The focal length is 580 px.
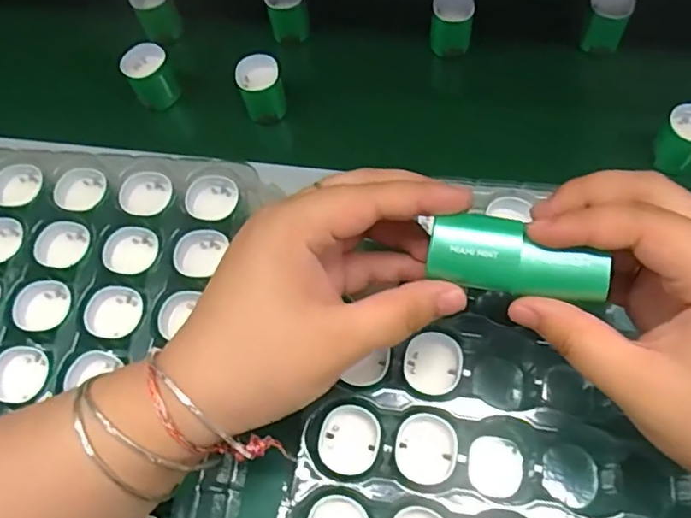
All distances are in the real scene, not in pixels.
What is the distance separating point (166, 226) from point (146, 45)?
0.513 ft

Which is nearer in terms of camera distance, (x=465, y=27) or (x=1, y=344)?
(x=1, y=344)

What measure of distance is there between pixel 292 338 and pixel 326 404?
6.8cm

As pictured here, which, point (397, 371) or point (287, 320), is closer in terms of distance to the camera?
point (287, 320)

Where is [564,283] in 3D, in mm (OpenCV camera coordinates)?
(85, 9, 226)

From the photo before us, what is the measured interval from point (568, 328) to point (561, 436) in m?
0.100

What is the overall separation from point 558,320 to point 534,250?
0.029 metres

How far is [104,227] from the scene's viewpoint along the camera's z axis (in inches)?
12.67

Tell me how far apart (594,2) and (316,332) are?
1.048 ft

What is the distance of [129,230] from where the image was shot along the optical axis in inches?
12.95

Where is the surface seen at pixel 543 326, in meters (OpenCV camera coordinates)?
(0.079, 0.027, 0.232)

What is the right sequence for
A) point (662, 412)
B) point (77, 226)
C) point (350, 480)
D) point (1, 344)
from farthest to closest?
1. point (77, 226)
2. point (1, 344)
3. point (350, 480)
4. point (662, 412)

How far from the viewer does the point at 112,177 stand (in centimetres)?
33.9

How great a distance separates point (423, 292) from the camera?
231mm

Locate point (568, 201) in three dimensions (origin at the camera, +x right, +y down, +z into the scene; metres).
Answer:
(0.088, -0.023, 0.228)

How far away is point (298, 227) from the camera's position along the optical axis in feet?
0.726

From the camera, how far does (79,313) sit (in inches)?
12.01

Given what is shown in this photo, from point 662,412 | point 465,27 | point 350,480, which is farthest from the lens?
point 465,27

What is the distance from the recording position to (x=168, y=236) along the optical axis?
316 mm

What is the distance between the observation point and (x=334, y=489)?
0.263 m

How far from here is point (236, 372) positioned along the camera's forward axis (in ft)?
0.716

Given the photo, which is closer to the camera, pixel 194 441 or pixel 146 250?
pixel 194 441

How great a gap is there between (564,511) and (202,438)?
6.16 inches
